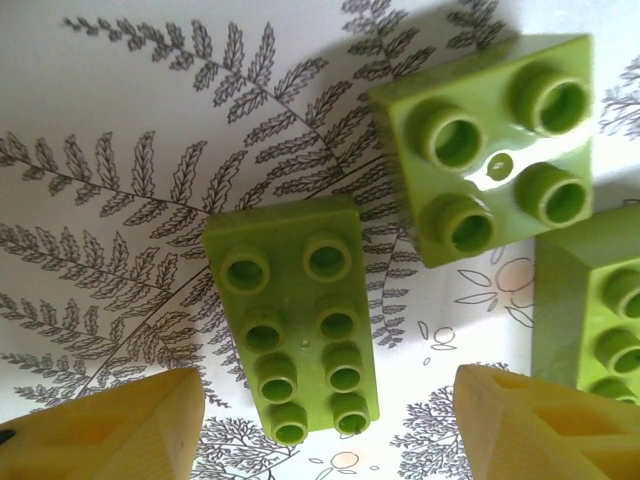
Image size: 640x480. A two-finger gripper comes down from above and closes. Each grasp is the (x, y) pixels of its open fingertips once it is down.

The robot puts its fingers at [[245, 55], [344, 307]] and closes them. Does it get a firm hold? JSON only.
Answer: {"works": false, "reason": "misses"}

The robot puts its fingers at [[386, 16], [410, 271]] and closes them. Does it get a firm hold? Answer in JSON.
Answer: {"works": true}

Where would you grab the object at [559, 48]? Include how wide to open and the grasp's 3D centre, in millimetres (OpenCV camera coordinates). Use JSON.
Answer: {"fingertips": [[332, 190], [608, 96]], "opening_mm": 56, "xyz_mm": [28, -19, 76]}

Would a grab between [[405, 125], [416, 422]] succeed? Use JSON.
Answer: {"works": false, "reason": "misses"}

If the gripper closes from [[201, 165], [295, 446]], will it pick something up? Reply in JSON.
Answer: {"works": true}

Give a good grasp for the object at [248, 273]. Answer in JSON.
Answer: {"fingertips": [[194, 347], [412, 310]]}

